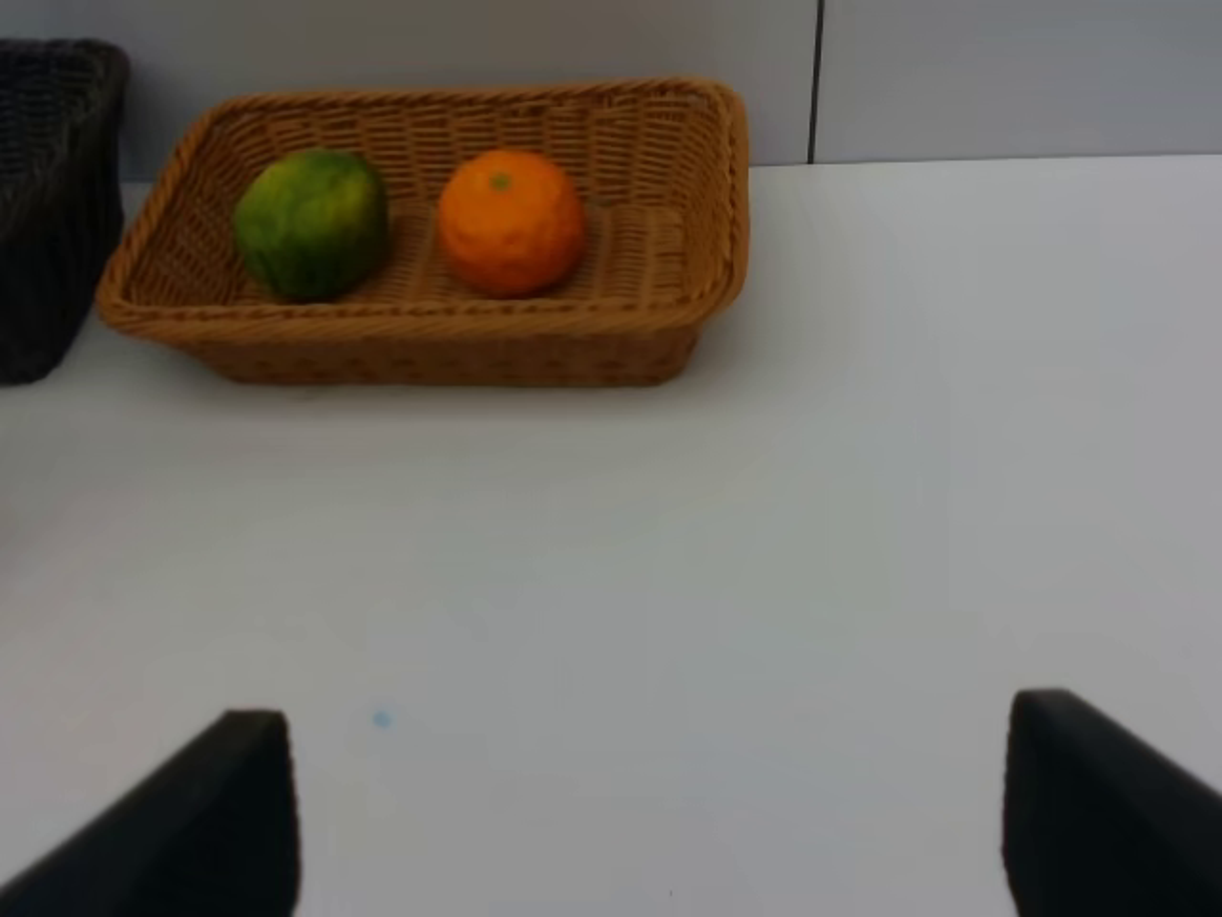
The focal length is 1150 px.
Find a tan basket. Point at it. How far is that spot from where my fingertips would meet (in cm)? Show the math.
Where the fingertips would meet: at (652, 762), depth ≈ 12.0 cm
Tan basket: at (440, 342), depth ≈ 51.4 cm
Forward = object depth - fingertip depth = 51.4 - 12.0 = 39.4 cm
Right of the fingertips ≈ -8.0 cm
Down from the fingertips ≈ -8.6 cm
Total distance = sqrt(forward^2 + right^2 + down^2) = sqrt(39.4^2 + (-8.0)^2 + (-8.6)^2) = 41.1 cm
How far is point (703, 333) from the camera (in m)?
0.574
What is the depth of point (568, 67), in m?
0.638
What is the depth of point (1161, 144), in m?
0.647
